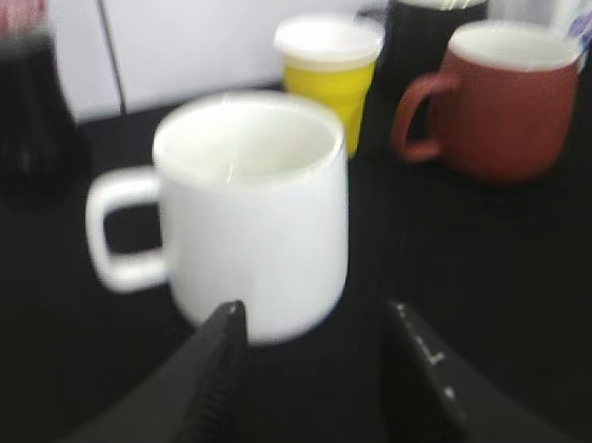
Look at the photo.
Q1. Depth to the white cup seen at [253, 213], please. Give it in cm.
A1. 20.3 centimeters.

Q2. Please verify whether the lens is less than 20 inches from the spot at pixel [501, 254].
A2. Yes.

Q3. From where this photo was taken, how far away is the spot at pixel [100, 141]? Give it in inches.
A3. 15.2 inches.

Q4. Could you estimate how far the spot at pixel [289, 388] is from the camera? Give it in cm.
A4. 21.2 centimeters.

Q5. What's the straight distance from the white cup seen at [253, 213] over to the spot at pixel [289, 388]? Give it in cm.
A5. 7.2 centimeters.

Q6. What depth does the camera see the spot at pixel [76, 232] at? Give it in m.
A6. 0.295 meters.

